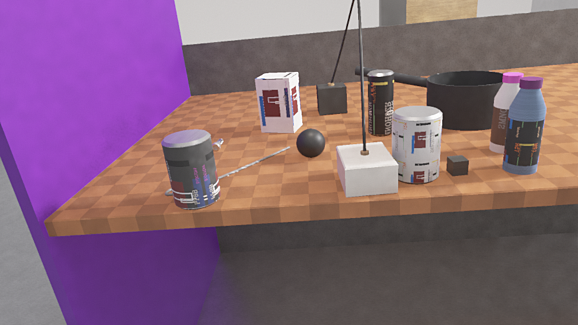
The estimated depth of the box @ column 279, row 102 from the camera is 904 millimeters.
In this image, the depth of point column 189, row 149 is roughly 573 millimeters.
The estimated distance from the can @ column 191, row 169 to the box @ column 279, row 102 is 372 millimeters.
